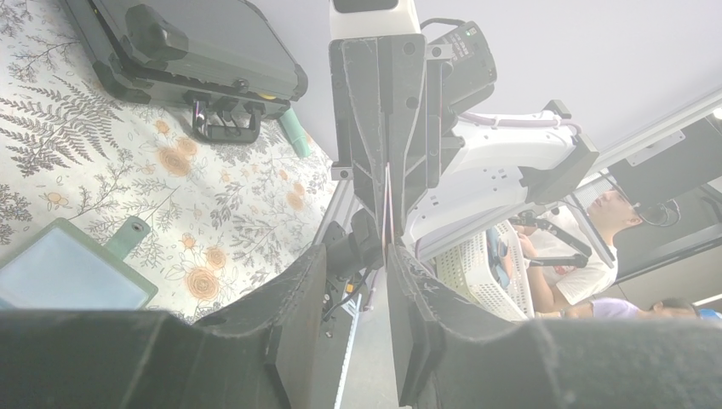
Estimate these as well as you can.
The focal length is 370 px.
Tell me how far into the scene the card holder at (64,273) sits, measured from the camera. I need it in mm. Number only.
294
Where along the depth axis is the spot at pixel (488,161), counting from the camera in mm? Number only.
418
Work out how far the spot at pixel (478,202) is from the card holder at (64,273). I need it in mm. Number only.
473
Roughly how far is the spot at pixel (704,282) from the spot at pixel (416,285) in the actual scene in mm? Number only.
5332
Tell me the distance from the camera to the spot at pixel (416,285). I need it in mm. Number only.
98
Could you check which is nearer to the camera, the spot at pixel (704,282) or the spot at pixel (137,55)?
spot at pixel (137,55)
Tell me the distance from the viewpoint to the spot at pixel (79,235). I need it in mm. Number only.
311
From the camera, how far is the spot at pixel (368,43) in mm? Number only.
220
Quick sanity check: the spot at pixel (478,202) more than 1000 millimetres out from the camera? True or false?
false
